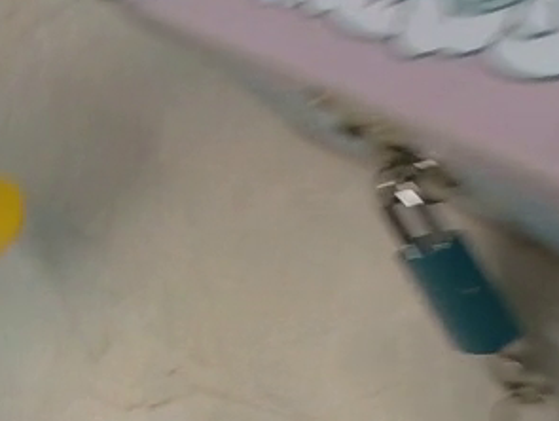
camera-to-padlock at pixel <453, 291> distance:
5.7 in
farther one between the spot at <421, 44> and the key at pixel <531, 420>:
The key at pixel <531, 420>
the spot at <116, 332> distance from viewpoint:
9.7 in
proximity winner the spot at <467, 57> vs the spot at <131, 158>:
The spot at <467, 57>
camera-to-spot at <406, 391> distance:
6.9 in
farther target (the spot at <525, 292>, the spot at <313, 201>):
The spot at <313, 201>
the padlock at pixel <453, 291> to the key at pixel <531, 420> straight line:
1.5 in
